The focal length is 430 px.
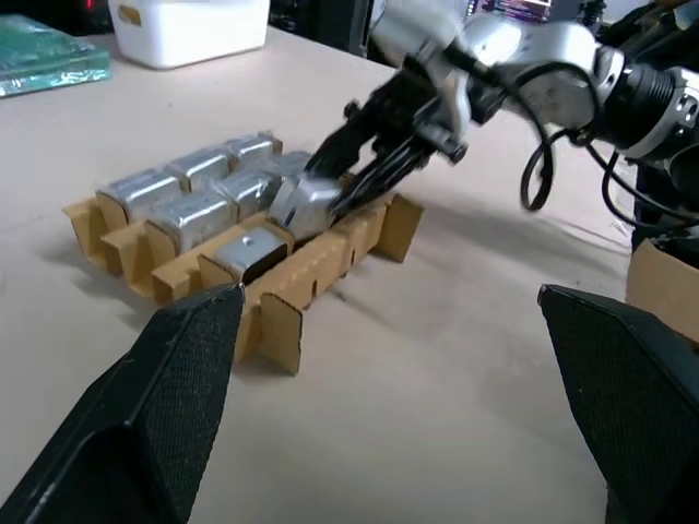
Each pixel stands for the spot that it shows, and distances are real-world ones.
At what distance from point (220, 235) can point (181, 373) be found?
0.191 metres

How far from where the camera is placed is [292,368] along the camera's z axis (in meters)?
0.229

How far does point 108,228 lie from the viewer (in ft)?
0.903

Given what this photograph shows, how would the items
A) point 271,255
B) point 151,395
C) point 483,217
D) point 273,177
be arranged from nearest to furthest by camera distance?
point 151,395, point 271,255, point 273,177, point 483,217

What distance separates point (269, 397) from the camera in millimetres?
215

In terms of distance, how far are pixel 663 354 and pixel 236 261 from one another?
0.196 metres

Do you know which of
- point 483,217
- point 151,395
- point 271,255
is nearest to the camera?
point 151,395

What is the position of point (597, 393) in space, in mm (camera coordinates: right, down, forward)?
(46, 24, 80)

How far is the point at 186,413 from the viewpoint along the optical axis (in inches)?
2.75

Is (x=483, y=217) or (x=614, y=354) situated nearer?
(x=614, y=354)

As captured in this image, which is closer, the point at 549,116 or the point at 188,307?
the point at 188,307

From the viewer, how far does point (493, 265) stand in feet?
1.119

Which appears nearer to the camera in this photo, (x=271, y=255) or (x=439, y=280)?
(x=271, y=255)

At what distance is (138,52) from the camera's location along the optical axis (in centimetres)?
57.6

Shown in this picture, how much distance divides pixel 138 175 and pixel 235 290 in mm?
225

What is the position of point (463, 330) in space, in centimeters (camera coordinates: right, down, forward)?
(7.4, 4.2, 27.9)

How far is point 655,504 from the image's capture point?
0.064 metres

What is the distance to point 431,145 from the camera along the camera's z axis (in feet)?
0.860

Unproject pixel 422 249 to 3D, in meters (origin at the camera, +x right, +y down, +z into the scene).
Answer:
(0.058, -0.012, 0.342)

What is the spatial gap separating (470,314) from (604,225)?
229mm

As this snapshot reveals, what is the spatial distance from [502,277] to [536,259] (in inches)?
1.99

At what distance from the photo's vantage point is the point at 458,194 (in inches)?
16.71

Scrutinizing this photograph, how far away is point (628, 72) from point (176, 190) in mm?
318
